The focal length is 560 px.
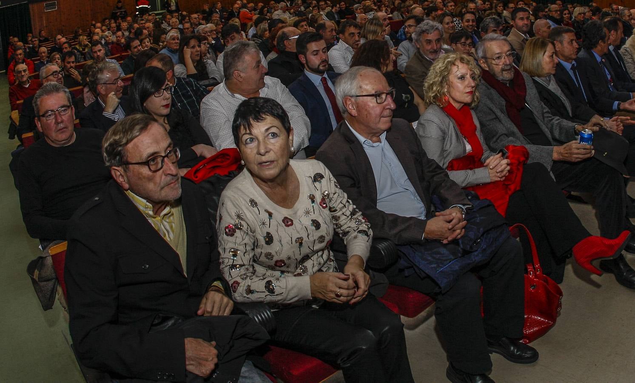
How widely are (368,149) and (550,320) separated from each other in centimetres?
107

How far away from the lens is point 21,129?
4.80m

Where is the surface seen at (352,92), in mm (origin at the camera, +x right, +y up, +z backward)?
(150, 426, -2418)

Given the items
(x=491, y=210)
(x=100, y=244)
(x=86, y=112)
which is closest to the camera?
(x=100, y=244)

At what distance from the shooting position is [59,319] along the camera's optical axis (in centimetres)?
302

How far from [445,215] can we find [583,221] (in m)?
1.67

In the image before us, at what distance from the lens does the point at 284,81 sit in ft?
16.0

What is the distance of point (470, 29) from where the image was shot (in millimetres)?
7477

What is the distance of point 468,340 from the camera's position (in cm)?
213

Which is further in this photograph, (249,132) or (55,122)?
(55,122)

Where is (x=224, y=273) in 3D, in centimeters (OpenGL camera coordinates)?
(-31, -27, -187)

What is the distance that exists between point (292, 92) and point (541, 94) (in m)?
1.59

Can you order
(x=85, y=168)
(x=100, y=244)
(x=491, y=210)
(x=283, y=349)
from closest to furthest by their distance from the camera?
(x=100, y=244)
(x=283, y=349)
(x=491, y=210)
(x=85, y=168)

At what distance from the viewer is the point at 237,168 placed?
7.54ft

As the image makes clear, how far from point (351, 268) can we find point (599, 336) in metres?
1.27

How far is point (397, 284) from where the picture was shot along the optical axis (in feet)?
7.43

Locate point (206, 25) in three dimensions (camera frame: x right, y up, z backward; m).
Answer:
(-1.64, 2.44, -8.24)

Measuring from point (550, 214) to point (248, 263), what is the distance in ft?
4.91

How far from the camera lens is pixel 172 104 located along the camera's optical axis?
12.2 ft

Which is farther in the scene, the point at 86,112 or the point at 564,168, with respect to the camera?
the point at 86,112

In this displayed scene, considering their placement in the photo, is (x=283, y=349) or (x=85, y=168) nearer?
(x=283, y=349)

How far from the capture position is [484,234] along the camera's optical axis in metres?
2.26

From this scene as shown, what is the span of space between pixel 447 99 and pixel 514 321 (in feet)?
3.62
